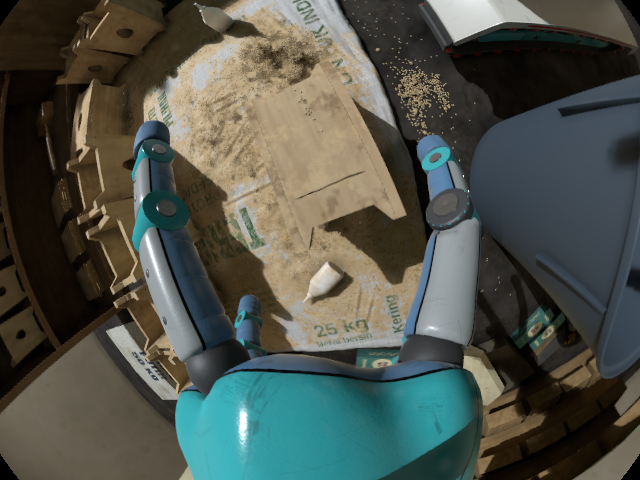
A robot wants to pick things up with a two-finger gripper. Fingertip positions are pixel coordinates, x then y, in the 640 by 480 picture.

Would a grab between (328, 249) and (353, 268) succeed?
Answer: No

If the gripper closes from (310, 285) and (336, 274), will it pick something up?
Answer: No

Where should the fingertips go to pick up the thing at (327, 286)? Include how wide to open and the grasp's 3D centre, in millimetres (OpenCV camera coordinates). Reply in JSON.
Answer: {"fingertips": [[306, 272], [332, 294]], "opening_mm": 53, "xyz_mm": [0, 67, 356]}

